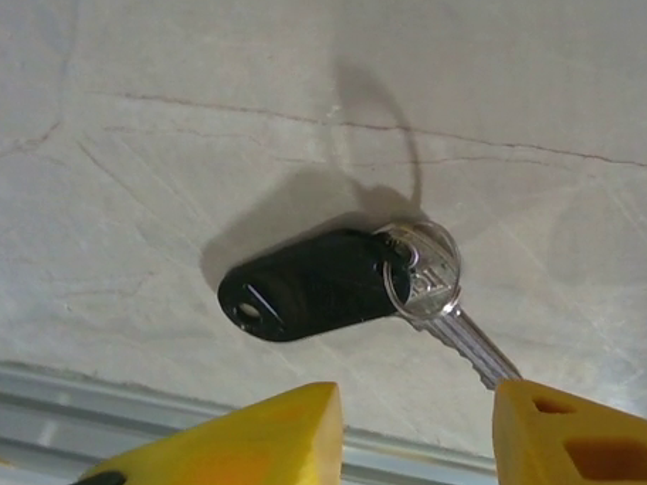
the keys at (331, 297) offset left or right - 17 millimetres left
